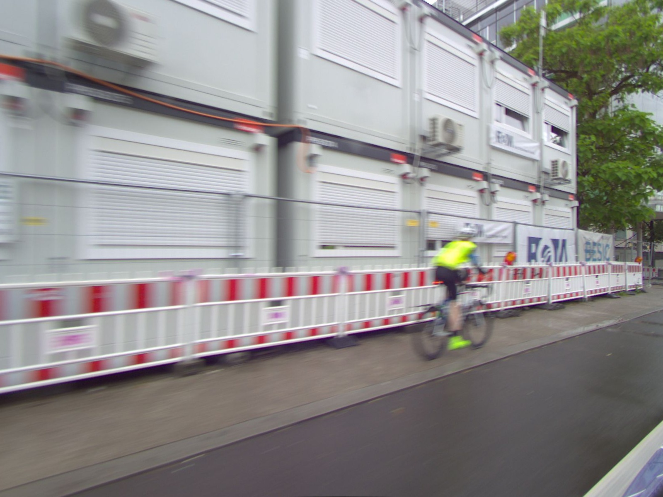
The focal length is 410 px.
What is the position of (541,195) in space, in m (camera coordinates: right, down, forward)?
(5.19, -1.26, 10.00)

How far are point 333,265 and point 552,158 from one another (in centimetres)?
736

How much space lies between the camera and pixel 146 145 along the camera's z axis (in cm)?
452

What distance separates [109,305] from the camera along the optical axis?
13.3 feet

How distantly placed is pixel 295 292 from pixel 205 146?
2.05m

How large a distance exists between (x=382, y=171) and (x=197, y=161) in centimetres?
308

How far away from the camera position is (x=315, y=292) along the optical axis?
5597mm

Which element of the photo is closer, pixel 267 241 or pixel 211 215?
pixel 211 215

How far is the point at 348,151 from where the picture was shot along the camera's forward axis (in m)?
6.31

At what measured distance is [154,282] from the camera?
4332mm

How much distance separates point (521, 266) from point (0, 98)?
9.06 meters

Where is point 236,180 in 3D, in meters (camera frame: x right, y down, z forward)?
(-1.19, -0.82, 5.18)

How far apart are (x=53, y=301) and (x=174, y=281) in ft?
3.50

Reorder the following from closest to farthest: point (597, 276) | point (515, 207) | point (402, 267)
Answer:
1. point (402, 267)
2. point (515, 207)
3. point (597, 276)

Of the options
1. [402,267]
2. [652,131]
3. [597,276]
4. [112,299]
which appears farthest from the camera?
[652,131]

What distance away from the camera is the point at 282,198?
6004mm

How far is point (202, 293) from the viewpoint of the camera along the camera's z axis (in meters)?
4.63

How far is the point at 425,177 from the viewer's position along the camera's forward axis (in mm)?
7460

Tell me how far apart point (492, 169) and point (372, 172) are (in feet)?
11.8

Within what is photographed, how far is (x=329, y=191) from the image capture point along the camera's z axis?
6.09m

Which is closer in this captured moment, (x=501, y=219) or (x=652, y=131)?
(x=501, y=219)

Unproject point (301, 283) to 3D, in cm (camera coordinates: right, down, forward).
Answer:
(-39, 45, 546)

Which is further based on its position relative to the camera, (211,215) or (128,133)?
(211,215)
